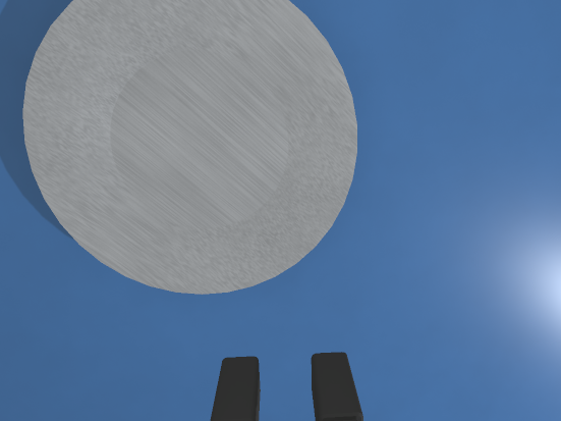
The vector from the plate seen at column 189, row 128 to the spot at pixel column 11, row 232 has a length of 0.143m.
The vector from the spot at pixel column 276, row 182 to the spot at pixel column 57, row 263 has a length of 0.164m.
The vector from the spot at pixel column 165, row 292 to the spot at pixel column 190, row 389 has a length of 0.088m.
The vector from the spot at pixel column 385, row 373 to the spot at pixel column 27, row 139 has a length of 0.305m.
